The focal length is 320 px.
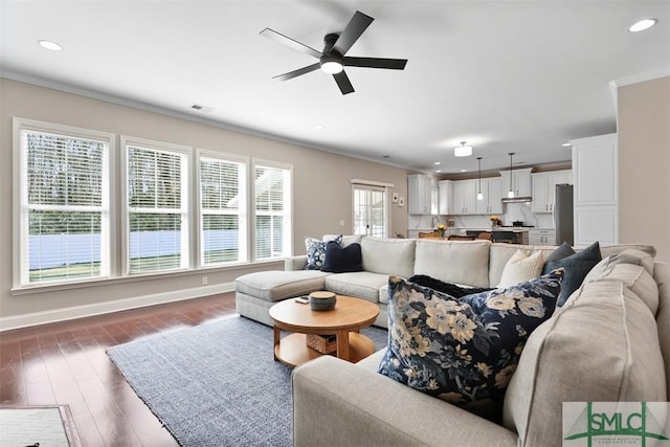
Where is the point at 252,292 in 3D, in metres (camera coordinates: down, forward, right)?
(0.73, 3.35, -0.87)

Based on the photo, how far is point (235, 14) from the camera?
7.66 feet

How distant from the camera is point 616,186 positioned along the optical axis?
391cm

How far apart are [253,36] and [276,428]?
111 inches

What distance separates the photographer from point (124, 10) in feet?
7.50

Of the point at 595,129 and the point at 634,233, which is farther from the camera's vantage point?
the point at 595,129

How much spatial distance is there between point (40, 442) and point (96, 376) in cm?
70

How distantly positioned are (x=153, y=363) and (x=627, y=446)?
9.08ft

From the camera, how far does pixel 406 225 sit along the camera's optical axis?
898cm

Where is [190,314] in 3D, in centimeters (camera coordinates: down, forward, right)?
(108, 376, -172)

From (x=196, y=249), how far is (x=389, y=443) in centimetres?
441

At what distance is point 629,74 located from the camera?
129 inches

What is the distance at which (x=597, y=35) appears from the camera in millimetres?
2576

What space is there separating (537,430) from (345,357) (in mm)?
1621

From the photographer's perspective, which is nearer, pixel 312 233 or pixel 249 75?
pixel 249 75

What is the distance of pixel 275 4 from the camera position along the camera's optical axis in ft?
7.39

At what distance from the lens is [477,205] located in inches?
369

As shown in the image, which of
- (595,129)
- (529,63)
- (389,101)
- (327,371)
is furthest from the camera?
(595,129)

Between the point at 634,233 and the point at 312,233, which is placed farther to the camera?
the point at 312,233

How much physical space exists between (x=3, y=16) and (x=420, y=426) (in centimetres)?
372

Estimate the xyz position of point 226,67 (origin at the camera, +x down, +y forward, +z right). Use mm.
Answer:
(-1544, 3135, -1073)

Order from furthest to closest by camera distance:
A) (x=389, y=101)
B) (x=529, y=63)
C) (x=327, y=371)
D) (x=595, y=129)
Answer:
1. (x=595, y=129)
2. (x=389, y=101)
3. (x=529, y=63)
4. (x=327, y=371)

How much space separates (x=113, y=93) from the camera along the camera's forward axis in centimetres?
376
